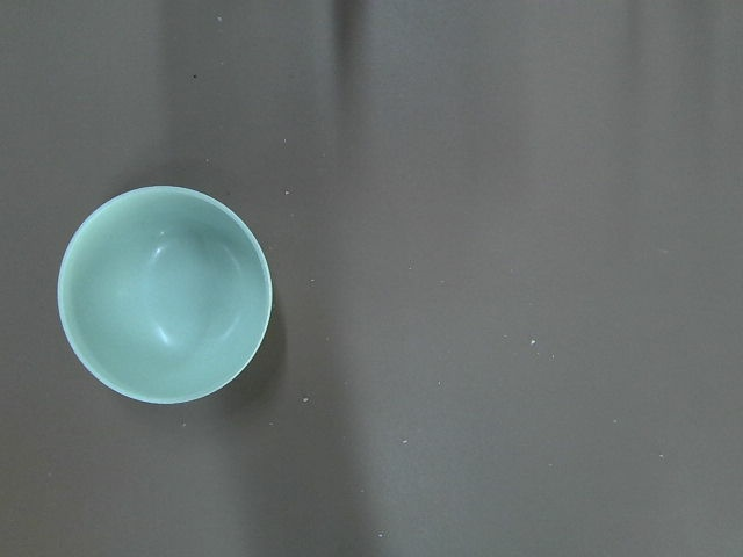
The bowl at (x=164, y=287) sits 15.0 in from the camera.
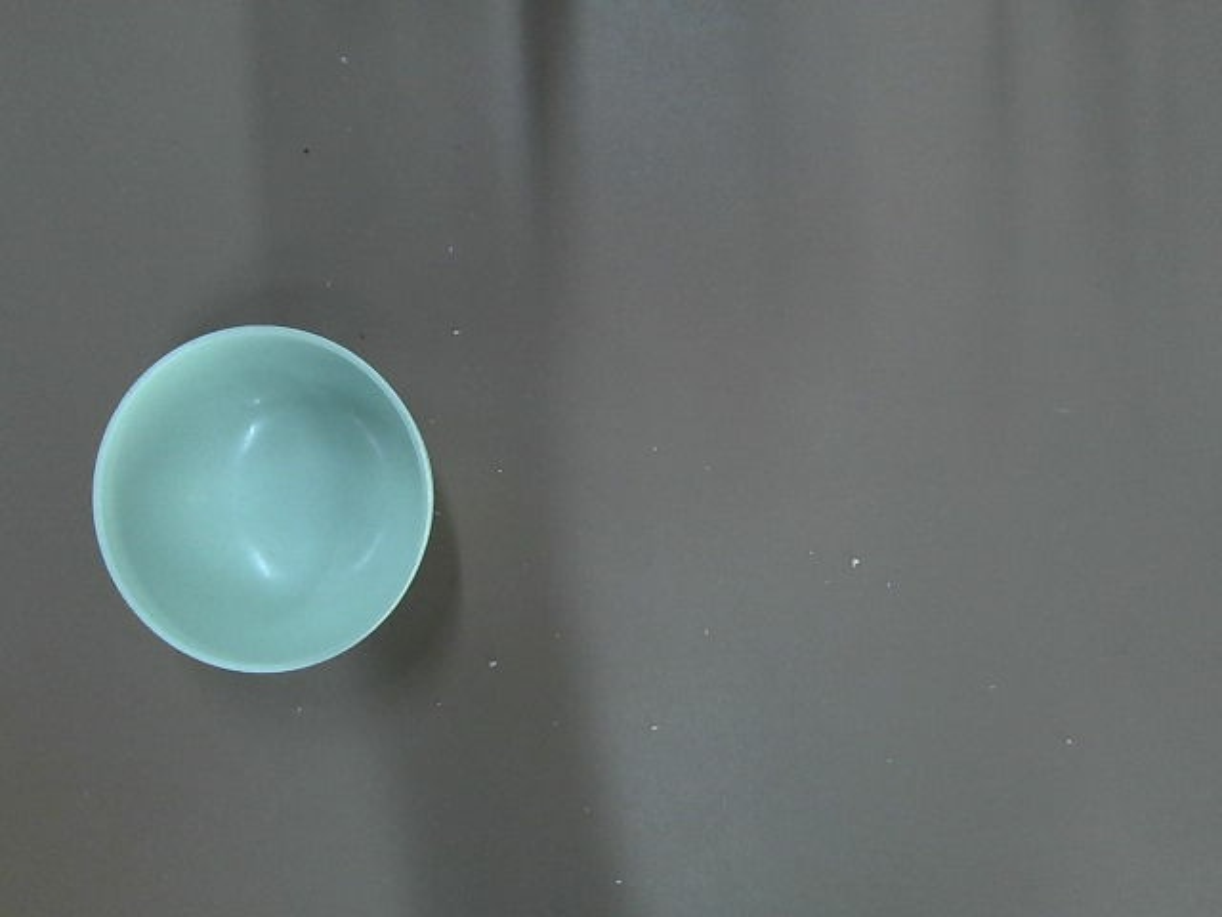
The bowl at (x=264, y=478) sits 15.5 in from the camera.
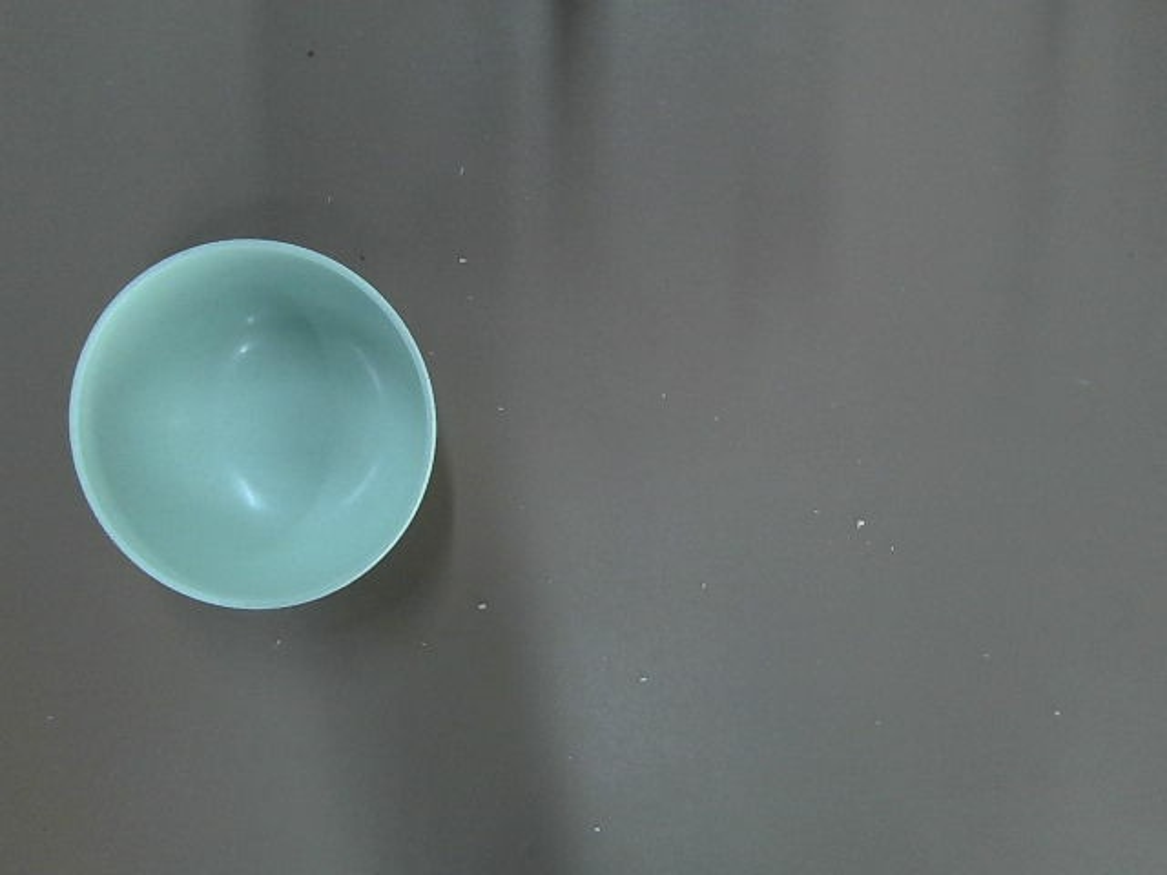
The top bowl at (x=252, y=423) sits 14.0 in from the camera.
